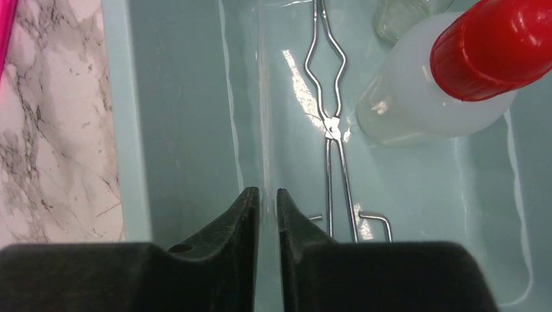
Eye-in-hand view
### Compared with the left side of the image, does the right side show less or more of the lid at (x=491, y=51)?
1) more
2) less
1

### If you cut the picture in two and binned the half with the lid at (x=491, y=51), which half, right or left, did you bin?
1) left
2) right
2

